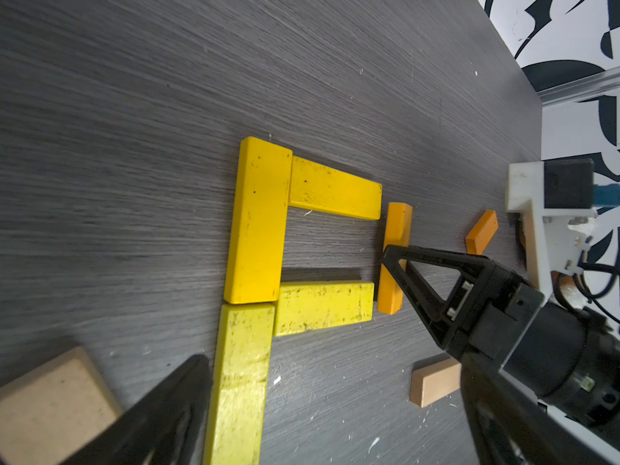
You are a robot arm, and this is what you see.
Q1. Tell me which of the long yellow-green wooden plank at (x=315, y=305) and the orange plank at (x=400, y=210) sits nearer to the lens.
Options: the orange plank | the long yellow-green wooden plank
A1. the long yellow-green wooden plank

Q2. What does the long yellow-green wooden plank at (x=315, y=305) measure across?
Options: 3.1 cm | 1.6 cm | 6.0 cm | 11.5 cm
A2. 3.1 cm

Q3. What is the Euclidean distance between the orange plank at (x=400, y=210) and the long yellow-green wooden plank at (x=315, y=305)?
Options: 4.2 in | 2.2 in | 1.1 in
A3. 4.2 in

